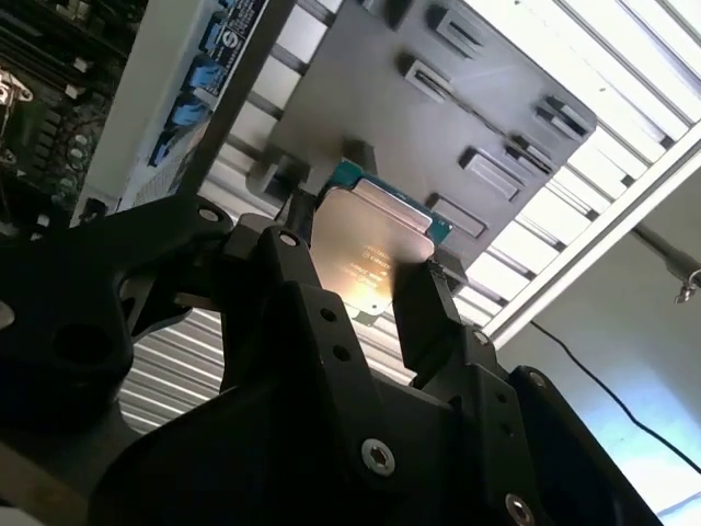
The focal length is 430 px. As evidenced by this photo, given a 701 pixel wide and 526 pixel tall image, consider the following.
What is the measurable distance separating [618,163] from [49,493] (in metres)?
0.434

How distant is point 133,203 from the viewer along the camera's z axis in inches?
8.84

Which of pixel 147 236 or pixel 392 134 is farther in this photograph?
pixel 392 134

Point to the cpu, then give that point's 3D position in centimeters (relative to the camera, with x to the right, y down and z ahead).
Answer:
(372, 256), at (0.7, -0.2, 13.8)

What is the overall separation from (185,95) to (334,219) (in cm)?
11.7

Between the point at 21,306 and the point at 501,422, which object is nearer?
the point at 21,306

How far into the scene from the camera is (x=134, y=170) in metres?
0.191

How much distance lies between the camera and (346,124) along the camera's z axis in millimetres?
345

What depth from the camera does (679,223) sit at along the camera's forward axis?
1337mm

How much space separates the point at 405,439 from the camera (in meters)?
0.075

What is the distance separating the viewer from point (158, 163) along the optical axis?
0.717 feet

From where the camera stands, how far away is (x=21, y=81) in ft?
1.013

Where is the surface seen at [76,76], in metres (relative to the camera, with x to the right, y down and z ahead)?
(-0.189, -0.129, 0.297)

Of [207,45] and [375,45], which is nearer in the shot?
[207,45]

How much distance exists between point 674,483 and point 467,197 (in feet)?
8.488

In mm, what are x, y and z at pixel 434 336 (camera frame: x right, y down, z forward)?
(24, 21, 123)

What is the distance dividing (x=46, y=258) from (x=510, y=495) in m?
0.085

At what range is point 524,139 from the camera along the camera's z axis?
0.351 meters
